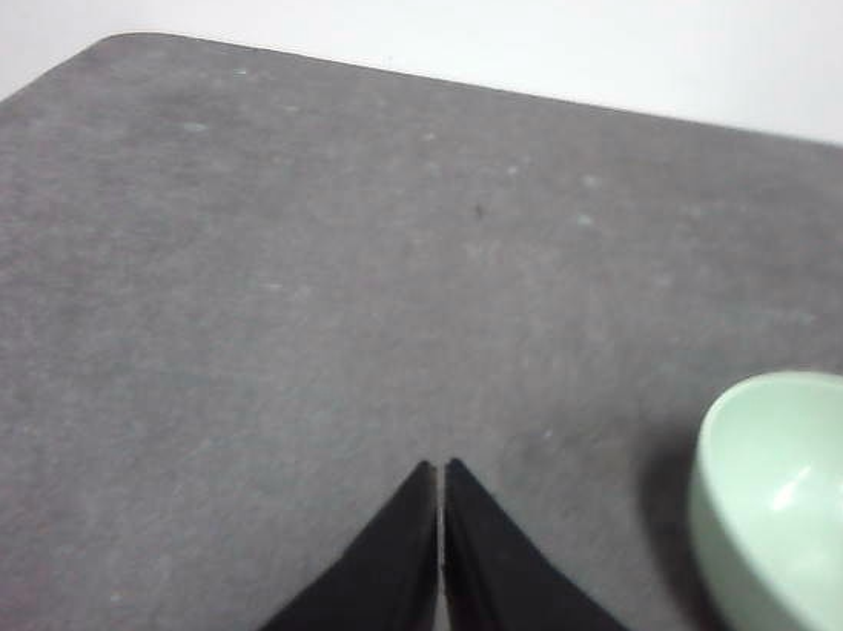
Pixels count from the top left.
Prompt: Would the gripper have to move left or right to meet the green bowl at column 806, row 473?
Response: right

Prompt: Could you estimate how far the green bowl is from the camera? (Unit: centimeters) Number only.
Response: 29

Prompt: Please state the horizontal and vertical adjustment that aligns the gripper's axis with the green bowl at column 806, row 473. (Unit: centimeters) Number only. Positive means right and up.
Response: [15, -9]

